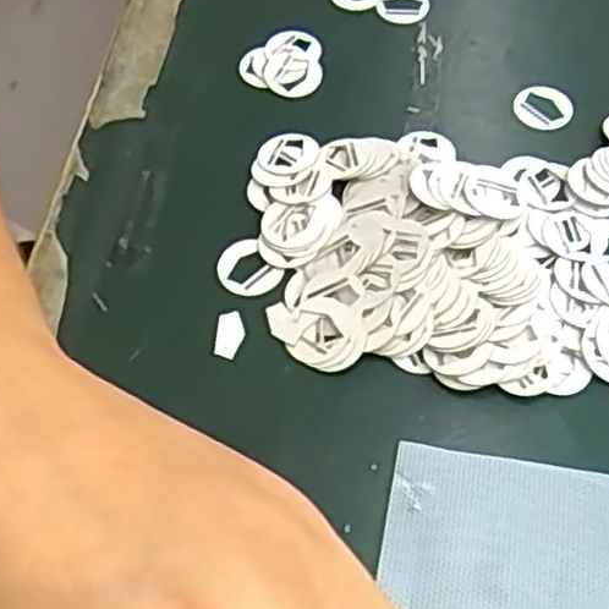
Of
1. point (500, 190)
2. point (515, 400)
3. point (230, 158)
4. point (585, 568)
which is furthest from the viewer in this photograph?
point (230, 158)

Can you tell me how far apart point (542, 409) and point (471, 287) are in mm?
36

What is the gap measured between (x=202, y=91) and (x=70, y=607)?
0.187 m

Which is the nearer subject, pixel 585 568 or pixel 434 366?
pixel 585 568

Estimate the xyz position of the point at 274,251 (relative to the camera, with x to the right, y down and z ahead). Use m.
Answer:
(-0.008, -0.015, 0.230)

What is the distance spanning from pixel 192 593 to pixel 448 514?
3.44 inches

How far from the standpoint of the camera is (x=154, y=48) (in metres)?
0.278

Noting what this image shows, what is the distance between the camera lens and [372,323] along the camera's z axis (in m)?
0.213

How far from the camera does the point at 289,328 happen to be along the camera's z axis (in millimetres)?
218

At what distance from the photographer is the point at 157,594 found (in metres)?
0.119

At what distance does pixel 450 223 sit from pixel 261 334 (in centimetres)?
5.9

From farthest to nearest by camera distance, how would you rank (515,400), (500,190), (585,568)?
(500,190), (515,400), (585,568)

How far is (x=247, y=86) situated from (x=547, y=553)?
0.168 meters

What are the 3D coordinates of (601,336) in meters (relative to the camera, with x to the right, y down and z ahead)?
(0.076, 0.008, 0.209)

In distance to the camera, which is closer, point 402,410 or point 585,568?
point 585,568

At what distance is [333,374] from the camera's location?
0.692 feet

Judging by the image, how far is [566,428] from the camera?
200 mm

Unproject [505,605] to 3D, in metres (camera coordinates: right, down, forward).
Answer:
(0.044, 0.066, 0.181)

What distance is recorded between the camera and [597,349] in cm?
20.9

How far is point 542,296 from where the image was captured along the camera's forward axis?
0.216 meters

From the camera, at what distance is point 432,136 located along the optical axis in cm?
25.1

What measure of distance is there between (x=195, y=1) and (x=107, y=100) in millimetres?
52
